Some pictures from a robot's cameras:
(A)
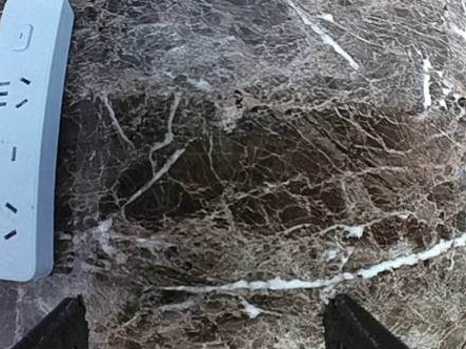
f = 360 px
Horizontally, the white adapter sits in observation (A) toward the left.
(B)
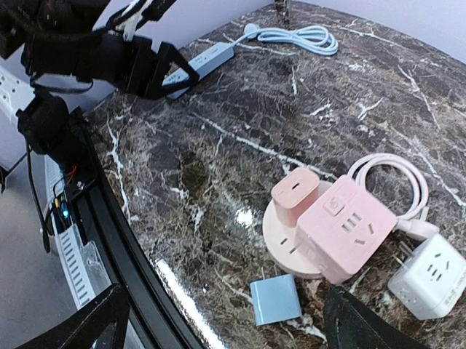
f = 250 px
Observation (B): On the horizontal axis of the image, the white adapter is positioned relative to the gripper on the right.
